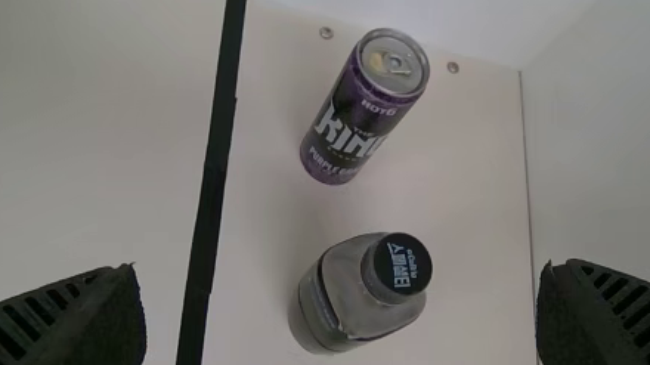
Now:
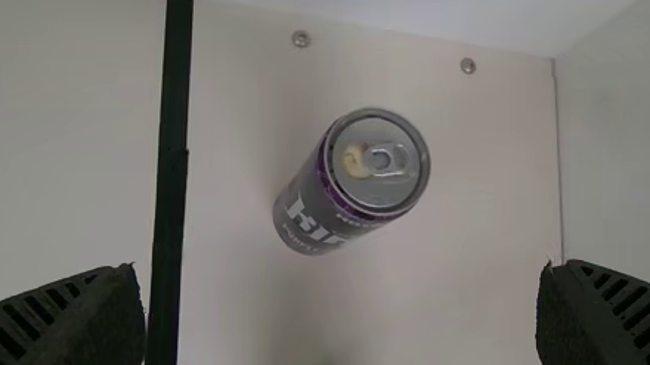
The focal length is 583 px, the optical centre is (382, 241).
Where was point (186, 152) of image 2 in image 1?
[235, 99]
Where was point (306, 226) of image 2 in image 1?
[332, 135]
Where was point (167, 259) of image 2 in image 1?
[216, 173]
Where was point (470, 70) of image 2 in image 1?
[455, 70]
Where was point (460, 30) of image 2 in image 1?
[446, 38]
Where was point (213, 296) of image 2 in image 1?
[249, 205]
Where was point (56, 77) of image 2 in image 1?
[143, 35]
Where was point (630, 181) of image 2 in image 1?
[578, 141]
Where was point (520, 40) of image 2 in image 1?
[492, 50]
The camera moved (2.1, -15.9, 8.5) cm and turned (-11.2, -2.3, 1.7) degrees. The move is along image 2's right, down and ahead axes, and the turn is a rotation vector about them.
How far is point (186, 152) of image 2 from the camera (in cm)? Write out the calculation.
Same point in image 1: (235, 99)
Lens distortion: small
With the camera's turn undone = (235, 99) rotated by (11.2, 2.3, -1.7) degrees = (244, -23)
Parallax in y = -23 - 152 = -175 px
Pixels from centre = -23 - 241 = -264 px
Depth = (focal length * move down - pixels from centre * move ahead) / parallax = (583 * (-15.9) - (-264) * 8.5) / (-175) = (-9269.7 - (-2244)) / (-175) = -7025.7 / (-175) = 40.1 cm
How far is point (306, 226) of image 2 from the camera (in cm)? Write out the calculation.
Same point in image 1: (332, 135)
Lens distortion: small
With the camera's turn undone = (332, 135) rotated by (11.2, 2.3, -1.7) degrees = (348, 13)
Parallax in y = 13 - 226 = -213 px
Pixels from centre = 13 - 241 = -228 px
Depth = (focal length * move down - pixels from centre * move ahead) / parallax = (583 * (-15.9) - (-228) * 8.5) / (-213) = (-9269.7 - (-1938)) / (-213) = -7331.7 / (-213) = 34.4 cm
